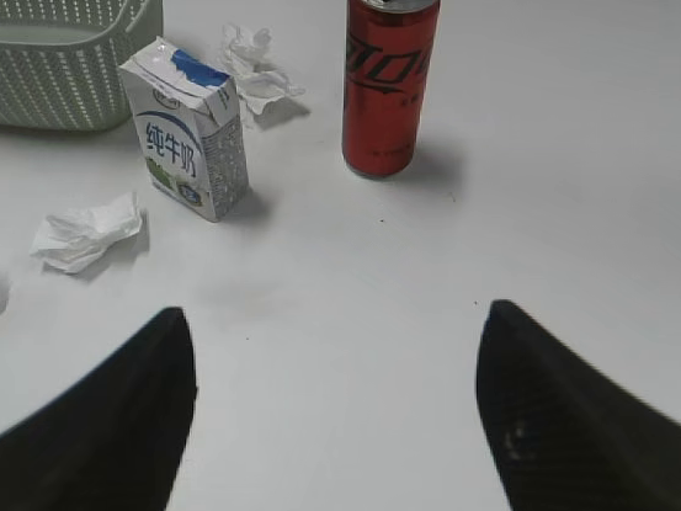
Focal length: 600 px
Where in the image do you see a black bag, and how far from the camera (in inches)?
Not in frame

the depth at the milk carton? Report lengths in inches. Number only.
14.5

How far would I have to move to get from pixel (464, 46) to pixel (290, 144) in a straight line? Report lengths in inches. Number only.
8.1

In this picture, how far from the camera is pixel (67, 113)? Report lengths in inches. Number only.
17.8

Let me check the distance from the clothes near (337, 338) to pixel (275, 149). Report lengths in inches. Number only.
Not found

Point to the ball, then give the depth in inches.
No ball in view

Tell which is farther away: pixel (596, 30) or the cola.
pixel (596, 30)

